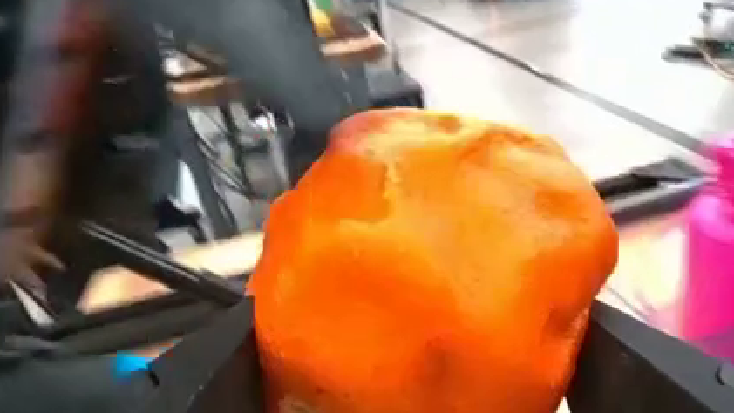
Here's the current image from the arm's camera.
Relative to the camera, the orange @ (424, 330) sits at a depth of 7.9 centimeters.
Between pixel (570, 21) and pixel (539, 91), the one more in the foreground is pixel (539, 91).
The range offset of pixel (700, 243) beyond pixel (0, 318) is 21.1 centimeters.
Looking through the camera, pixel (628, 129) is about 272.9 centimeters away.
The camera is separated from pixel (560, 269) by 8.5 centimeters.
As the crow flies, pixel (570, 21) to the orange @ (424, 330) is 507.6 centimeters.
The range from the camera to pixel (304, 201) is 9.5 centimeters.
